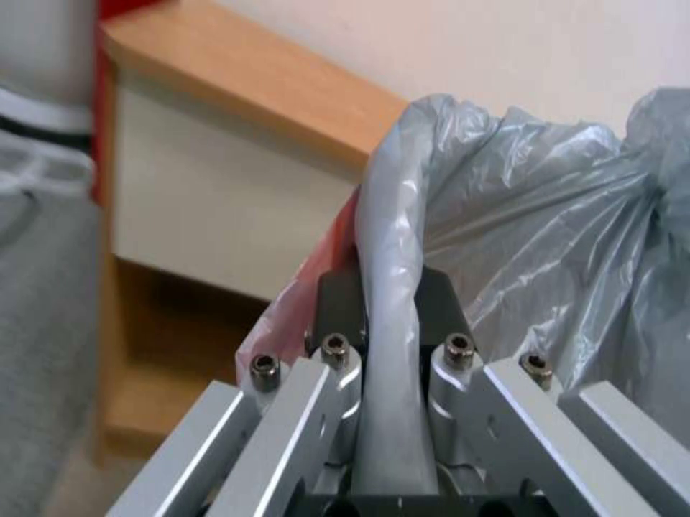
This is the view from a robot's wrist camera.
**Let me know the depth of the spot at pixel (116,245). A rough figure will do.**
Approx. 35 cm.

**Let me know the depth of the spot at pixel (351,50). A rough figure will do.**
Approx. 63 cm.

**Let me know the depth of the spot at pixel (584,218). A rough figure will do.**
Approx. 15 cm.

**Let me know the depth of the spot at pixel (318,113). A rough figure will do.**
Approx. 35 cm.

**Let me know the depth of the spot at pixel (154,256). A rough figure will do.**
Approx. 36 cm.

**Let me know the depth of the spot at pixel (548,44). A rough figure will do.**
Approx. 67 cm.

